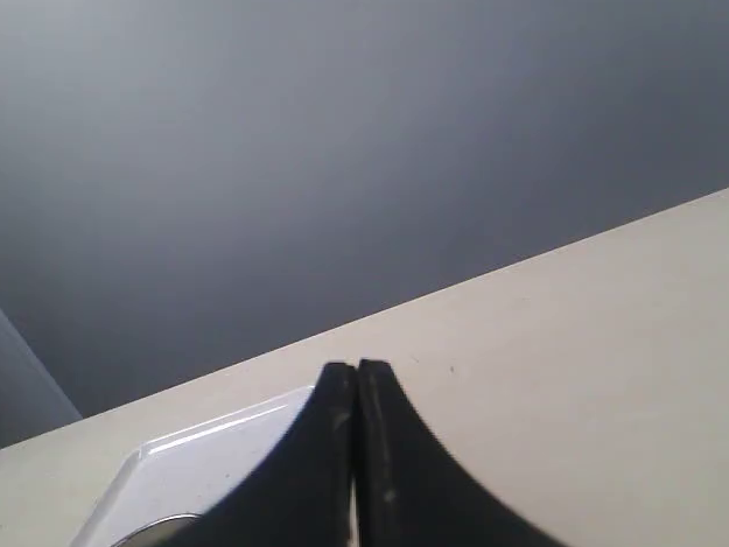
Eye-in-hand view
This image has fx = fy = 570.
the tray at (200, 458) camera range: 24in
extra camera distance pixel (618, 112) compared to pixel (540, 370): 13in
pixel (591, 214) vs pixel (694, 336) nearer: pixel (694, 336)
pixel (35, 364) observed depth: 46in
